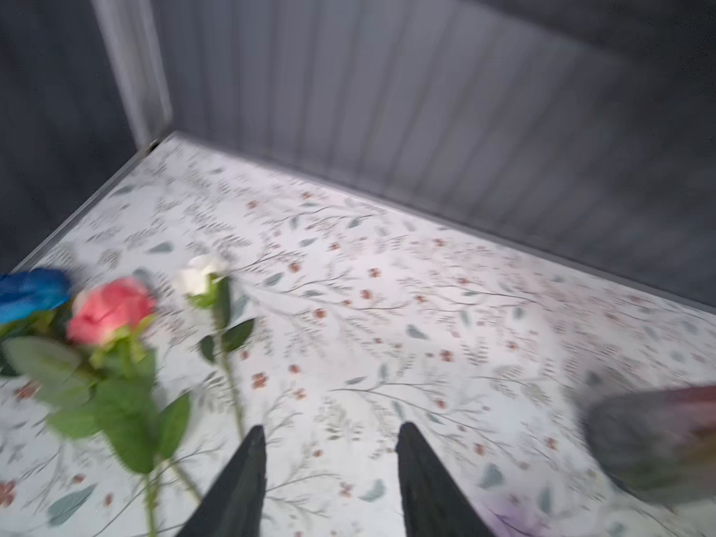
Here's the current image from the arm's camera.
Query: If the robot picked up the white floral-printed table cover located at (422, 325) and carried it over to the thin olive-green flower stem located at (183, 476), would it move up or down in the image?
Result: Down
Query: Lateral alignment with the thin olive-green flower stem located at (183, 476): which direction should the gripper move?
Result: Left
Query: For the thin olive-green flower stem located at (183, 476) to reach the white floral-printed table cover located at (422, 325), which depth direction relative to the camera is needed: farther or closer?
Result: Farther
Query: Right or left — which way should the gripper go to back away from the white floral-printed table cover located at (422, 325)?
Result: Left
